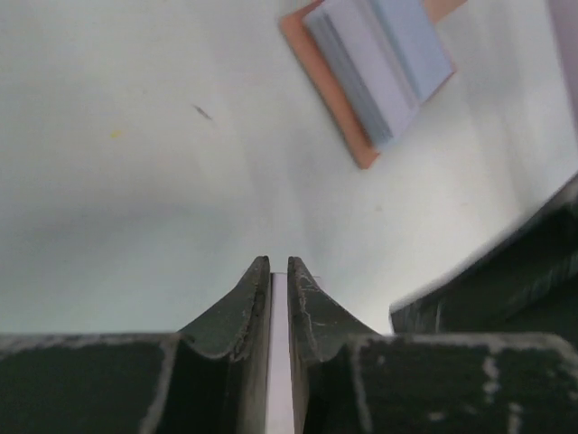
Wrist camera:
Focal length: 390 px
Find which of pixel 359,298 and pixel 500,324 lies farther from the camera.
Pixel 359,298.

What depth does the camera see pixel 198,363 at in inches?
Around 1.6 inches.

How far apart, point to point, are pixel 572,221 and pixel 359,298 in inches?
Around 5.0 inches.

